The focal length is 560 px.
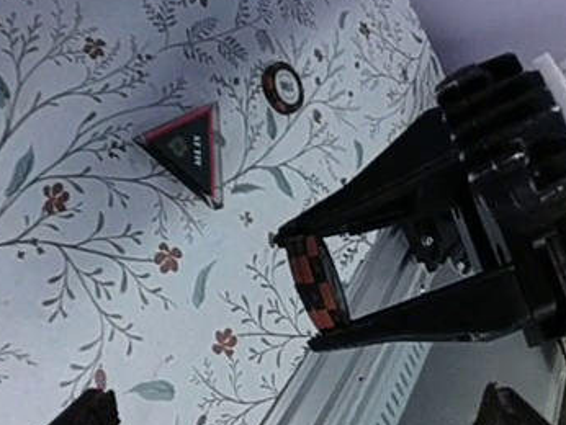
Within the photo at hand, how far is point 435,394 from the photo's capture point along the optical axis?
1.660ft

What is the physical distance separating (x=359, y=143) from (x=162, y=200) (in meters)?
0.22

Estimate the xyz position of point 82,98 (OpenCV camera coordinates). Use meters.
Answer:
(-0.106, -0.058, 0.276)

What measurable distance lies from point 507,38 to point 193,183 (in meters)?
0.51

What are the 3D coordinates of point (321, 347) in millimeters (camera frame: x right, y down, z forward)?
(14, 49, 200)

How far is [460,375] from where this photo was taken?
0.55 m

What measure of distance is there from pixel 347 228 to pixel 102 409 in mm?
152

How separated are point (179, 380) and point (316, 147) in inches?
8.27

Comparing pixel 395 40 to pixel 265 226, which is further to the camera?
pixel 395 40

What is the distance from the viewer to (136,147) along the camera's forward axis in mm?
299

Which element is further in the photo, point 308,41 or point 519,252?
point 308,41

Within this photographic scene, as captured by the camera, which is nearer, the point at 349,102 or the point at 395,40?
the point at 349,102

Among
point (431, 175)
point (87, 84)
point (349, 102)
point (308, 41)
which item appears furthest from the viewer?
point (349, 102)

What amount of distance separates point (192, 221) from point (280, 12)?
19.5 cm

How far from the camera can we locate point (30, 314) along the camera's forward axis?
238 mm

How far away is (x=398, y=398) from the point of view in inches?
17.89

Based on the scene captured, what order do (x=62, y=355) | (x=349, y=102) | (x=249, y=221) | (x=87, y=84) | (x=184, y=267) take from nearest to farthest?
(x=62, y=355) → (x=87, y=84) → (x=184, y=267) → (x=249, y=221) → (x=349, y=102)

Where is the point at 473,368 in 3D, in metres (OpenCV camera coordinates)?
(0.207, 0.176, 0.579)

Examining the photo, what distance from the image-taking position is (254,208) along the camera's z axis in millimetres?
363

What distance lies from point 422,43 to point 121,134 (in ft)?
1.47

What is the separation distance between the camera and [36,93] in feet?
0.84

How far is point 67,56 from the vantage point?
271mm

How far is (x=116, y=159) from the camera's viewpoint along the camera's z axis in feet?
0.94
